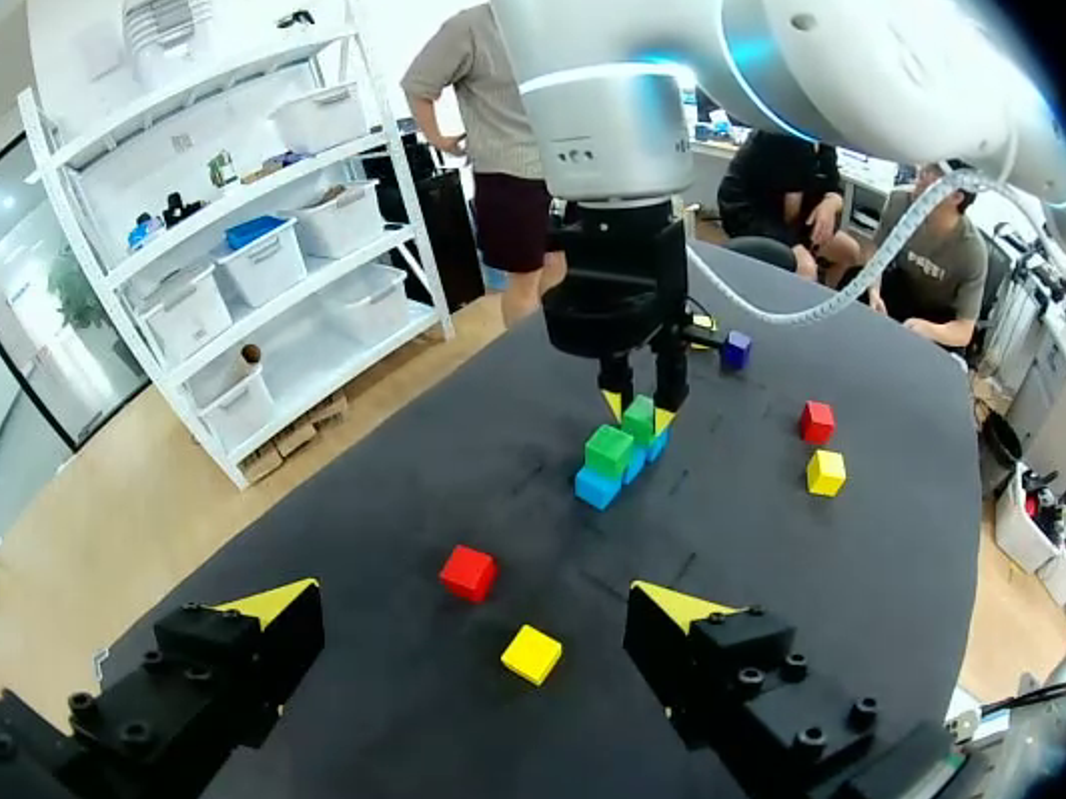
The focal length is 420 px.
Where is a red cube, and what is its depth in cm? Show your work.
Pixel: (467, 573)
Endpoints: (445, 563), (491, 583)
Apparent size = √((491 - 445)² + (583 - 563)²) = 50 px
Actual size ≈ 3.8 cm
Distance = focal length × actual size / apparent size = 420 × 3.8 / 50 = 31.9 cm
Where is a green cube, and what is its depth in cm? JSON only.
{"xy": [610, 445], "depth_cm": 32.3}
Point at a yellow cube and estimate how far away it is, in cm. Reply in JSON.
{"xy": [529, 655], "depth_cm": 25.1}
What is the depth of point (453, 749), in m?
0.236
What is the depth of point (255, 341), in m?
1.740
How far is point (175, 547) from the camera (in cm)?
136.0
